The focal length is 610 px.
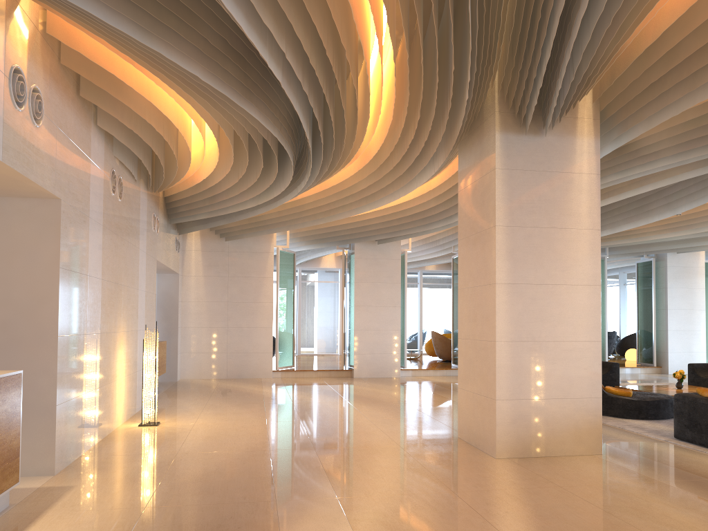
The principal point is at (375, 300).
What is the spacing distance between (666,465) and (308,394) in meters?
7.41

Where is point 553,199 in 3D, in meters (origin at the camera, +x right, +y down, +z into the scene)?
(1.97, -1.12, 6.77)

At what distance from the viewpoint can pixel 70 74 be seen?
6.07 m

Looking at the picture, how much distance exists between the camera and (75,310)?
20.7 ft

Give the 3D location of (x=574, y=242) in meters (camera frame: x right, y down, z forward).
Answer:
(2.21, -0.65, 6.81)

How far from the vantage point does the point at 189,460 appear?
6405 millimetres

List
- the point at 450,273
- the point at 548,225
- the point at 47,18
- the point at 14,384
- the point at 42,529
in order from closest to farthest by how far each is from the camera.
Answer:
the point at 42,529, the point at 14,384, the point at 47,18, the point at 548,225, the point at 450,273

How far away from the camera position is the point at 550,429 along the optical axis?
667 cm

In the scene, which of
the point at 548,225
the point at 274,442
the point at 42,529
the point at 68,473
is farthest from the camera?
the point at 274,442

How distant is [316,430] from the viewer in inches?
323

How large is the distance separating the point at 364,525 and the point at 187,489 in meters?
1.80

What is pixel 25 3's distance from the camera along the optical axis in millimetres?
4872

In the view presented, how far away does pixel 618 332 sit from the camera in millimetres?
24765

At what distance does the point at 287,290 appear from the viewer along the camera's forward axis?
54.2 feet

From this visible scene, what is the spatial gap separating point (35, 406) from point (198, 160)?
5602mm

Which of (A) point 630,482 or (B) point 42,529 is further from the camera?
(A) point 630,482

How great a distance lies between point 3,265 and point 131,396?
401 cm

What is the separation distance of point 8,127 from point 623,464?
6.31 metres

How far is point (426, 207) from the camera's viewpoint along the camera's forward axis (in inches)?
491

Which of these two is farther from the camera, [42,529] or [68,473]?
[68,473]

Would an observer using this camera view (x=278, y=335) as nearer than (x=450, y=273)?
Yes

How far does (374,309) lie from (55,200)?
10.8 metres

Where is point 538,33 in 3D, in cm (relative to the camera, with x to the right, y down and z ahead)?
(133, -219, 501)
